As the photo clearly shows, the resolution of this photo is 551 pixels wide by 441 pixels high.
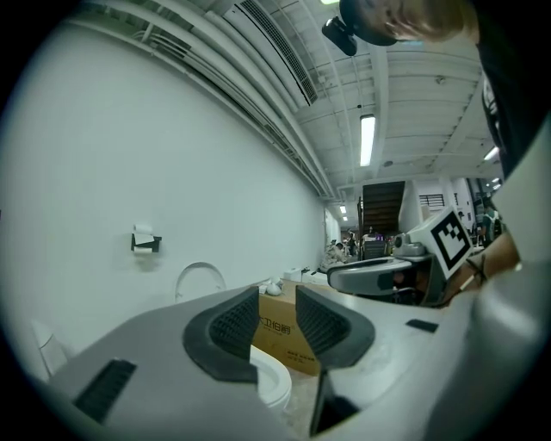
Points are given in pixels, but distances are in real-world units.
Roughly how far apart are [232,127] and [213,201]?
886 millimetres

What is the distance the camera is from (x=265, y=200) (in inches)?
64.57

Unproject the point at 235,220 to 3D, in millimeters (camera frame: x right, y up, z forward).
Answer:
(-401, 3, 1199)

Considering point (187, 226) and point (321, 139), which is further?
point (321, 139)

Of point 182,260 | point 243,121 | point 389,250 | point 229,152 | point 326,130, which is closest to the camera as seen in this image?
point 182,260

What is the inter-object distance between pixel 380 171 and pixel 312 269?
302.6 cm

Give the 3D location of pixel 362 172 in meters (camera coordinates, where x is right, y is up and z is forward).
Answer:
(2.199, 1.234, 2.877)

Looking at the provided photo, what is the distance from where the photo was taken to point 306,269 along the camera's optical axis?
2537mm

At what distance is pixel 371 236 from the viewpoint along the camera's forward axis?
3.10 m

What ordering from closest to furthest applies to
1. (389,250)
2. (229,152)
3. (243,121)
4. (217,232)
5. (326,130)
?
1. (217,232)
2. (229,152)
3. (243,121)
4. (326,130)
5. (389,250)

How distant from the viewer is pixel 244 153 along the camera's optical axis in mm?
1360

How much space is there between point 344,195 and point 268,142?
3.23 metres

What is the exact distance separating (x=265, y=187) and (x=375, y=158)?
234.9 cm

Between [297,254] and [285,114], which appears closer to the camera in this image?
[285,114]

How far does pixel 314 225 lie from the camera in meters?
3.39

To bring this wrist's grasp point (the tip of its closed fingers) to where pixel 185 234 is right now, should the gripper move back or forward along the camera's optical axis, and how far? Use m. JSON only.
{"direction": "forward", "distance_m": 0.685}

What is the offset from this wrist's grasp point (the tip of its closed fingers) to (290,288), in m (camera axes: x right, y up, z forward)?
(0.126, -0.653, 1.126)

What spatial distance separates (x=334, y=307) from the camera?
70 millimetres

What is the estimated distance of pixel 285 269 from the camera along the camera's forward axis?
75.25 inches

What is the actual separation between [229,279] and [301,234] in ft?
5.85

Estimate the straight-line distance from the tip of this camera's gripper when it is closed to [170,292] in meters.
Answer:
0.98

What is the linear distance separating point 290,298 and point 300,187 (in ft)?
7.47

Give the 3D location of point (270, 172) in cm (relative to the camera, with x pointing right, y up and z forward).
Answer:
(-9.8, 68.8, 179.3)

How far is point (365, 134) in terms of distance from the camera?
4.598 ft

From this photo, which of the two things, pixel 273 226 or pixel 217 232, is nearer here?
pixel 217 232

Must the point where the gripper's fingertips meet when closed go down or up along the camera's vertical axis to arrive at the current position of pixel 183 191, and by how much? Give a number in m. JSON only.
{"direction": "up", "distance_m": 0.260}

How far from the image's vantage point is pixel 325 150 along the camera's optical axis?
2335 millimetres
